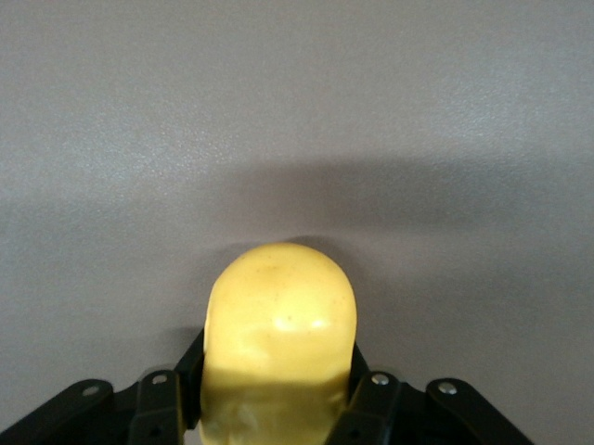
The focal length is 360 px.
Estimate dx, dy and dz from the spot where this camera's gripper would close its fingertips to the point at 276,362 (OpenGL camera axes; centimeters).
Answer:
(0.3, 1.9, 4.9)

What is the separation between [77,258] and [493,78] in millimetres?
187

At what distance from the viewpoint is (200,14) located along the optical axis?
13.9 cm

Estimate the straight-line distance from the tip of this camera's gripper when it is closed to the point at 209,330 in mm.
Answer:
52

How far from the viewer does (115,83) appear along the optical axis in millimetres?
142

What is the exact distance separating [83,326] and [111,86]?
0.333ft

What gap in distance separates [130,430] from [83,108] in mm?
121

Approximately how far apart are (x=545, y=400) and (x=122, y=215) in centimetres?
20.3

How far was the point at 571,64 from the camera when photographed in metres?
0.144

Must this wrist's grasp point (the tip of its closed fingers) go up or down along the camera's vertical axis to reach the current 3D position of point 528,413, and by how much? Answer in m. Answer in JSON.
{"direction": "down", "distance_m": 0.023}

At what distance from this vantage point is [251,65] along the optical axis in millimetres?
142

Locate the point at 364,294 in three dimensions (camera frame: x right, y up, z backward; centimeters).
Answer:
(2.8, -2.9, -15.4)

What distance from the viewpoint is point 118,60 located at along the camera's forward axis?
0.462 feet

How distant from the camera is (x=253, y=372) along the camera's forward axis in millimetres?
116

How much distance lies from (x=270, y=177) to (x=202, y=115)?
0.037 m

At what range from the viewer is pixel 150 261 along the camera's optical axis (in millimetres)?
151

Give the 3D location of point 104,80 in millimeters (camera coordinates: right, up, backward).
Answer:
(-78, 58, -142)

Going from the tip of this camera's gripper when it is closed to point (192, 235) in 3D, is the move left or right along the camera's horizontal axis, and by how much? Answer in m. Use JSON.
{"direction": "left", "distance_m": 0.034}

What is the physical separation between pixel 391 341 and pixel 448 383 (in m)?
0.048

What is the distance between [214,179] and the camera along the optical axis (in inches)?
5.79

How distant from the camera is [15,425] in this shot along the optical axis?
0.093m

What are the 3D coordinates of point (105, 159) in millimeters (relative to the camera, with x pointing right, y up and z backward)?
(-79, 27, -145)
